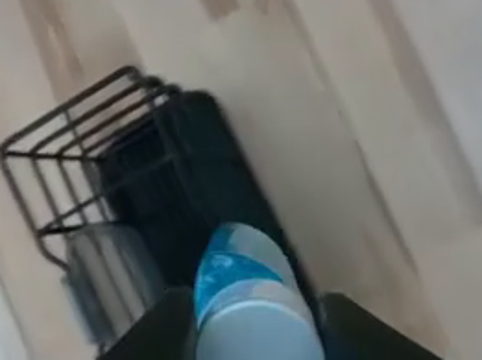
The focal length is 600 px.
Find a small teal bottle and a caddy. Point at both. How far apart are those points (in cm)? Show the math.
Small teal bottle: at (253, 335), depth ~ 9.1 cm
Caddy: at (139, 178), depth ~ 30.8 cm
Difference across the image ~ 5.3 cm
Depth difference = 30.8 - 9.1 = 21.7 cm
Straight-line distance = sqrt(difference across the image**2 + depth difference**2) = sqrt(5.3**2 + 21.7**2) = 22.3 cm
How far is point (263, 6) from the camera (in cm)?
30.2
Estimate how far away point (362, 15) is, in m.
0.29
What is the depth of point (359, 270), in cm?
29.0
